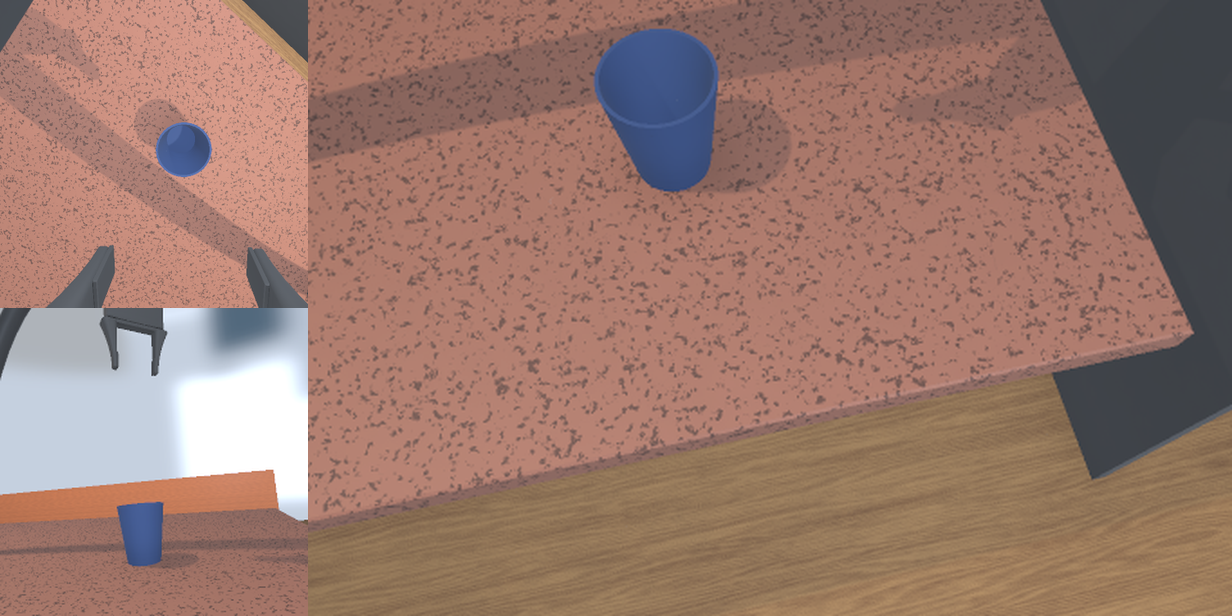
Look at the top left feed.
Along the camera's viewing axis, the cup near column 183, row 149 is 47.6 centimeters out.
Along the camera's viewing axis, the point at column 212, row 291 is 54.6 centimeters out.
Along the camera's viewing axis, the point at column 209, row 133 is 47.1 centimeters out.
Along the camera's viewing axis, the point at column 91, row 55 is 45.3 centimeters out.
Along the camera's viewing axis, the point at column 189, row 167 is 41.4 centimeters out.
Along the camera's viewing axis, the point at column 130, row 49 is 44.7 centimeters out.
